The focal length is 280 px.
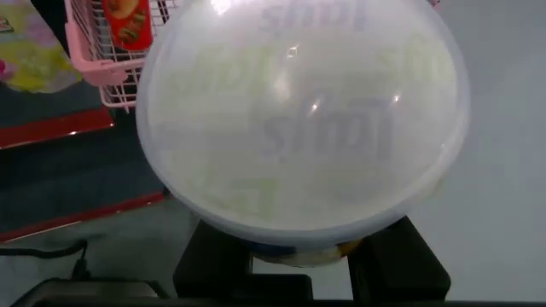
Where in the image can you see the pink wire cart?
[94,59]

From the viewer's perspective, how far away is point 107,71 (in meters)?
0.32

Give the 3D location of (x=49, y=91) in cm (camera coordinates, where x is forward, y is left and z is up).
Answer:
(53.2, 42.1, 12.1)

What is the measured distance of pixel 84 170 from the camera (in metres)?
0.88

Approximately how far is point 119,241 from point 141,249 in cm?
7.7

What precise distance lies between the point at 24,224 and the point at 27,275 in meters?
0.17

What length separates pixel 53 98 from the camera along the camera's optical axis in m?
0.53

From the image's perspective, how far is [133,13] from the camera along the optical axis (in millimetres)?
419

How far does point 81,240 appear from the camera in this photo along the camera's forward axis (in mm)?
908

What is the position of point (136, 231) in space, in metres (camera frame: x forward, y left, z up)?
(0.940, 0.452, -0.258)

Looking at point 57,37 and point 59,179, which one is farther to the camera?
point 59,179

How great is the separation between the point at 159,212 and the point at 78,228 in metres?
0.25

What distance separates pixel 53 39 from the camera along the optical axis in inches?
18.24

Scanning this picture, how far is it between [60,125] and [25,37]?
0.16m

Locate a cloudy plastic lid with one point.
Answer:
(303, 119)

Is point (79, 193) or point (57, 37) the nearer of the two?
point (57, 37)

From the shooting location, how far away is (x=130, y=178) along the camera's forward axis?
35.19 inches

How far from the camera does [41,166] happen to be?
0.87 meters

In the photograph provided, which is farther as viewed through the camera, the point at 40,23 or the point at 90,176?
the point at 90,176
